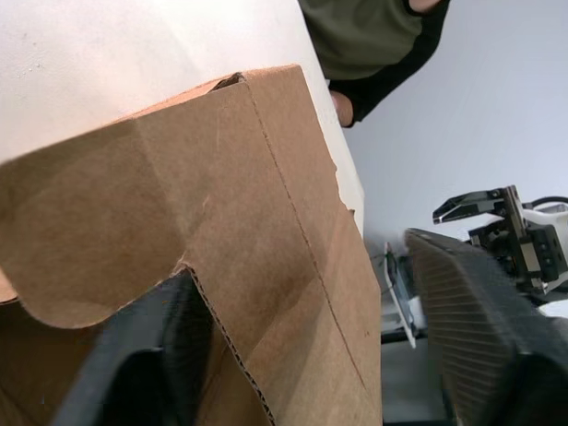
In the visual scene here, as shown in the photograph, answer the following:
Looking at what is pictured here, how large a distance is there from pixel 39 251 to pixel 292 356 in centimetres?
6.5

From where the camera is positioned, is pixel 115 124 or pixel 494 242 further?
pixel 494 242

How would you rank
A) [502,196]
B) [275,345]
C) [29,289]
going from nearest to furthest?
[29,289]
[275,345]
[502,196]

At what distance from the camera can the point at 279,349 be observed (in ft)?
0.29

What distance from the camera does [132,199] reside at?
0.06 m

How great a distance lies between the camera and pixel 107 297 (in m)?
0.06

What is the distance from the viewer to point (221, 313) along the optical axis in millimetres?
77

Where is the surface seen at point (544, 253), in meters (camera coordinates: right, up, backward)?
(0.171, -0.026, -0.237)

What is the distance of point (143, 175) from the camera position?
0.07 m

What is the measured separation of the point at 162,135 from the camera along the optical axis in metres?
0.07

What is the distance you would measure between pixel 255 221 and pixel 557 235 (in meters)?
0.23

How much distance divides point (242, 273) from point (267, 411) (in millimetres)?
34

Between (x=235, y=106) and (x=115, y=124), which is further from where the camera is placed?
(x=235, y=106)

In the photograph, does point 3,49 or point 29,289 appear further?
point 3,49

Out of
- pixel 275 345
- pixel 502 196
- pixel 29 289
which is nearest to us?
pixel 29 289

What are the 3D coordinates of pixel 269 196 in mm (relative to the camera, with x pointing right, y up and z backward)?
(-4, 5, -108)

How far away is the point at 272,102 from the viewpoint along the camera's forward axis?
12.0 centimetres

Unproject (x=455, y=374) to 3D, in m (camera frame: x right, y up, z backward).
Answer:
(0.034, -0.032, -0.072)

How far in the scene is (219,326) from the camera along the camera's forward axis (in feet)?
0.27

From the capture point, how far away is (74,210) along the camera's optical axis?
0.06 metres

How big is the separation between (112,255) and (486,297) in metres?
0.07

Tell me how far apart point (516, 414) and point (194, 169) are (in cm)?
7.3

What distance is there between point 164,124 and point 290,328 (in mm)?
58
